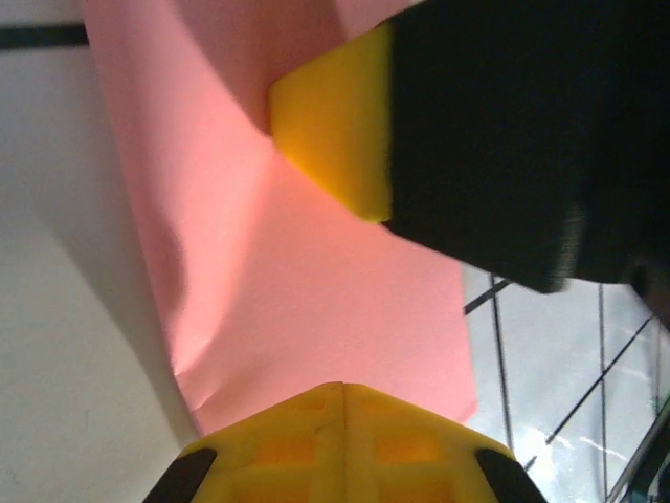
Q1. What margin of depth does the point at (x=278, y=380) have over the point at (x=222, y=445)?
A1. 42 millimeters

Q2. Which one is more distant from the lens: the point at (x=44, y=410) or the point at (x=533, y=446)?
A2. The point at (x=533, y=446)

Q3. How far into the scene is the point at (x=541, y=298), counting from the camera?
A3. 189 millimeters

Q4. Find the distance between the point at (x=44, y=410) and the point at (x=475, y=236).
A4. 86 millimeters

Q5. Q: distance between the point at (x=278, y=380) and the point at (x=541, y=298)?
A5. 137 millimeters

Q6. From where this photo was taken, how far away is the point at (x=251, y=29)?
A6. 92 millimeters

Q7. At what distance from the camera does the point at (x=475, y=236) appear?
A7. 73 millimeters

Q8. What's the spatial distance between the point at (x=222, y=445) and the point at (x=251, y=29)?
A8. 85 millimeters

